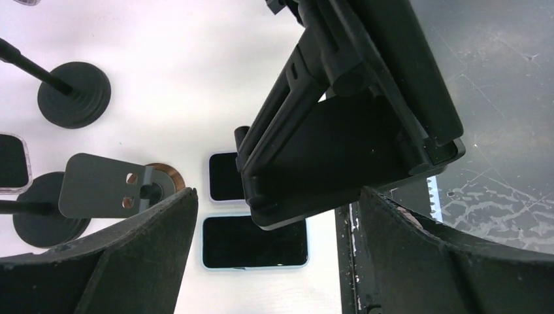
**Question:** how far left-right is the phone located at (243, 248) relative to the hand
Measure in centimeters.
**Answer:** The sideways correction needed to align the end effector with the phone located at (243, 248) is 5.0 centimeters to the left.

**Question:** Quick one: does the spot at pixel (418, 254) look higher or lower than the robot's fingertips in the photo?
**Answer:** The spot at pixel (418, 254) is lower in the photo.

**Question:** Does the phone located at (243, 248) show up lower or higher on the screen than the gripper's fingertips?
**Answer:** In the frame, the phone located at (243, 248) appears lower than the gripper's fingertips.

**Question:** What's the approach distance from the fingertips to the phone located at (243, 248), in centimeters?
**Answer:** To be level with the phone located at (243, 248), the gripper must still advance 7.0 centimeters.

